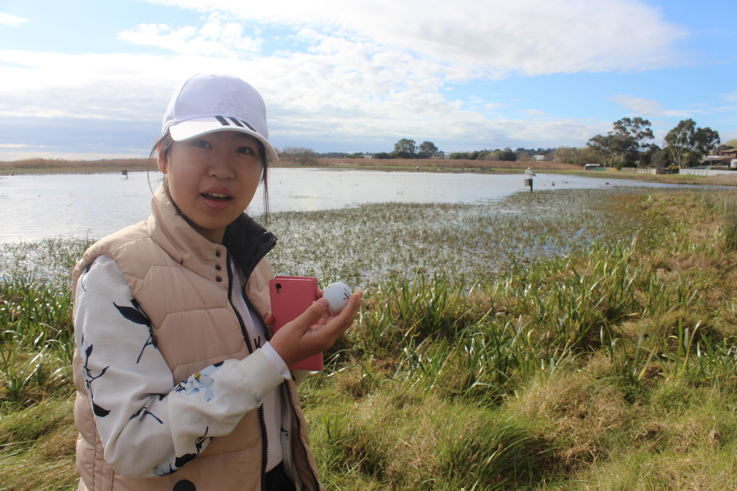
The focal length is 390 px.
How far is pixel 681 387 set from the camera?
260 centimetres

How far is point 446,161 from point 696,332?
66492 mm

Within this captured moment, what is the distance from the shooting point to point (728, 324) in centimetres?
364

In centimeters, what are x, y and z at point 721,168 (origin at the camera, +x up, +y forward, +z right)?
(1095, 5484, 4995)

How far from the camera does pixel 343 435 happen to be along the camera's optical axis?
7.25 ft

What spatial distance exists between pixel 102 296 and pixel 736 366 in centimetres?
374

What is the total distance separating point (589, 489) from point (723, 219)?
8.84 m

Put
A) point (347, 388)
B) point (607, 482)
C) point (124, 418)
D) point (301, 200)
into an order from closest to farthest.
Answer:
point (124, 418), point (607, 482), point (347, 388), point (301, 200)

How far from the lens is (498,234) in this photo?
10.3m

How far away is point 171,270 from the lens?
38.9 inches

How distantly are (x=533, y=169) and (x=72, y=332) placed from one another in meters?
60.4

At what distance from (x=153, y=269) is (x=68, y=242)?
9858mm

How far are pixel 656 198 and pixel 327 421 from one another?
20114 mm

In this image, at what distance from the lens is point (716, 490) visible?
177 cm

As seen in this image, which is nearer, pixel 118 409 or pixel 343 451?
pixel 118 409

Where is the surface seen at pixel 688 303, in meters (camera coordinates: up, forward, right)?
(-0.57, 3.82, 3.16)

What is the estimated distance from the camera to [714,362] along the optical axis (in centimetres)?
279

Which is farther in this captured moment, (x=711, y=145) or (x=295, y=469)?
(x=711, y=145)

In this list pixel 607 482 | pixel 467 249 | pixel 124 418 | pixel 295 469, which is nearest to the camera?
pixel 124 418

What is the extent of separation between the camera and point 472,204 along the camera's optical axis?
665 inches

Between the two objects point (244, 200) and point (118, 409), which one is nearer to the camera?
point (118, 409)

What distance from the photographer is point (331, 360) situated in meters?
3.68

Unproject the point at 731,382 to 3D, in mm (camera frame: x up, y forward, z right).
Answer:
(-920, 2592, 2426)
